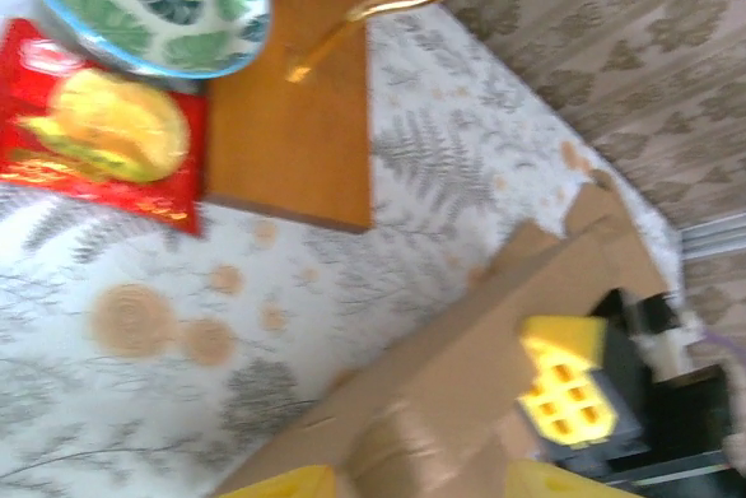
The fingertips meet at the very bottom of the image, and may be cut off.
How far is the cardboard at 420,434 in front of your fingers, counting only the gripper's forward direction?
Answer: 7.7 cm
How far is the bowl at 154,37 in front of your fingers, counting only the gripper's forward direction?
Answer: 25.1 cm
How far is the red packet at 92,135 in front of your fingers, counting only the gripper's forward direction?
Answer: 19.2 cm
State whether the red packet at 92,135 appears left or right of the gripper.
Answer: left
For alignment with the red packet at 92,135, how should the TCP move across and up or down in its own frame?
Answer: 16.5 cm to the left, 4.0 cm up
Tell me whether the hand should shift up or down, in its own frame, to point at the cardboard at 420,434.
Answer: down
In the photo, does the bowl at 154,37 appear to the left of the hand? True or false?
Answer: true
